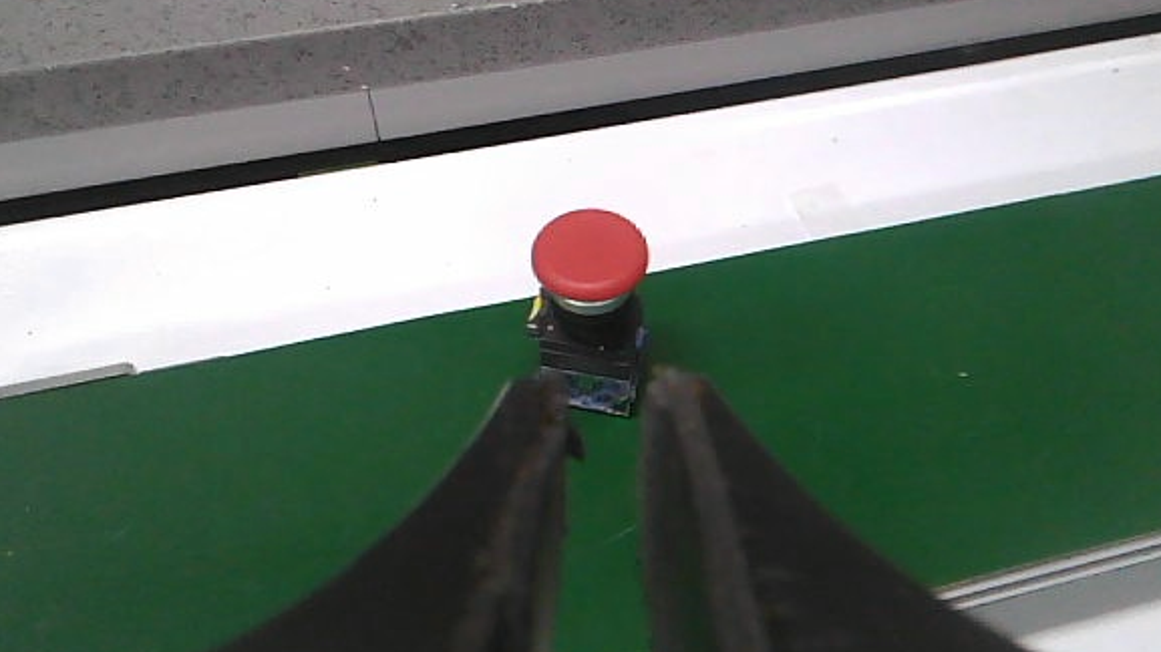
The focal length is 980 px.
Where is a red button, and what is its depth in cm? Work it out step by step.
Pixel: (588, 254)
Edges: (534, 255), (646, 255)
Size in pixels = 646 - 534 = 112 px
True size ≈ 3.6 cm
Distance = focal length * true size / size in pixels = 980 * 3.6 / 112 = 31.5 cm
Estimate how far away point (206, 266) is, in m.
0.496
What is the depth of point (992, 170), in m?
0.540
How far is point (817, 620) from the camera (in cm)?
6.8
